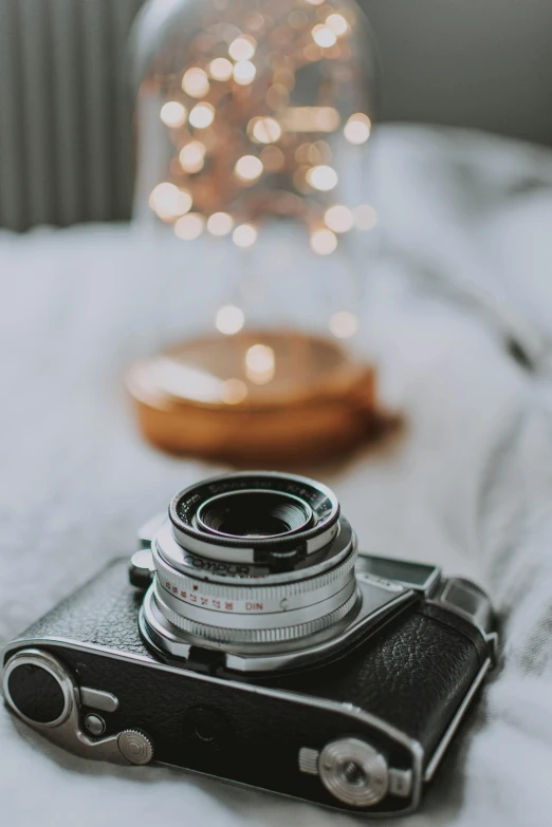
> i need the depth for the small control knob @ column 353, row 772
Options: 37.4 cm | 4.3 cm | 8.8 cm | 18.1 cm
37.4 cm
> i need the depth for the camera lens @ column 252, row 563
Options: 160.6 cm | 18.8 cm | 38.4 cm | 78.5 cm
38.4 cm
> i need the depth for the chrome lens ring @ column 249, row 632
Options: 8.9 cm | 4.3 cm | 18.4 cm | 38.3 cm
38.3 cm
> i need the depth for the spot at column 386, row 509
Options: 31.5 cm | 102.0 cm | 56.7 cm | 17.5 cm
56.7 cm
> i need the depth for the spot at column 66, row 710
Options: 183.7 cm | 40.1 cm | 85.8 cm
40.1 cm
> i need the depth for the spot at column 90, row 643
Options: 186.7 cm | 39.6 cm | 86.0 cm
39.6 cm
